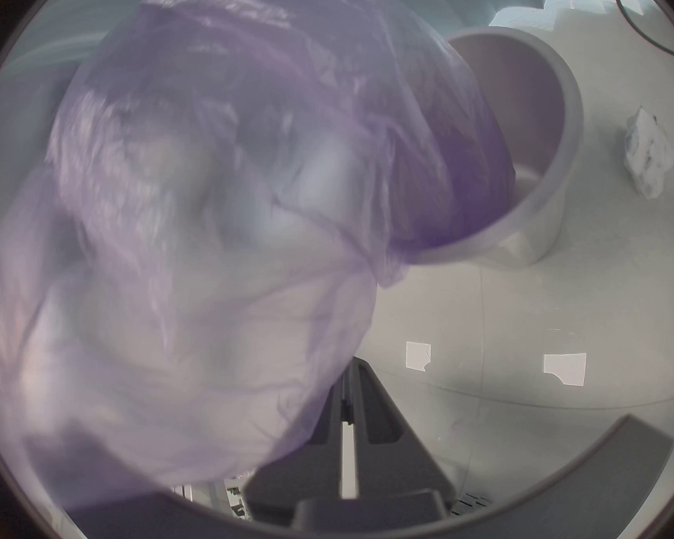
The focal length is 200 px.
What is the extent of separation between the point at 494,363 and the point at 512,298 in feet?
0.324

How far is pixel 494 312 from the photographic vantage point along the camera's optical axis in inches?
9.64

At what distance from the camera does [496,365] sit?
0.735ft

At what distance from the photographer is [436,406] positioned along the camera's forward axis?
0.946 feet

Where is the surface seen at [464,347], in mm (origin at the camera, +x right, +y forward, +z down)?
(202, 276, 127)

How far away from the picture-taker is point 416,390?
33.1cm

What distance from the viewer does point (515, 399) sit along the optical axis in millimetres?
188

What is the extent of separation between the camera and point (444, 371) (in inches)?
11.57

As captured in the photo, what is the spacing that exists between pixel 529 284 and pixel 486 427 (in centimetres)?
22.3

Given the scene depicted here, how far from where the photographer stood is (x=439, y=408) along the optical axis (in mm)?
282

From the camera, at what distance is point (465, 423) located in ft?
0.777

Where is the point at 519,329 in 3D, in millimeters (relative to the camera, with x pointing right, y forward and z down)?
(251, 209, 85)

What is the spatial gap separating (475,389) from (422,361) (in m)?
0.110

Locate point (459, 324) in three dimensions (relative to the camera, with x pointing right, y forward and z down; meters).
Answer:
(0.200, 0.291, 0.091)

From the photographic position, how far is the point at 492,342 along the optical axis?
0.239 meters
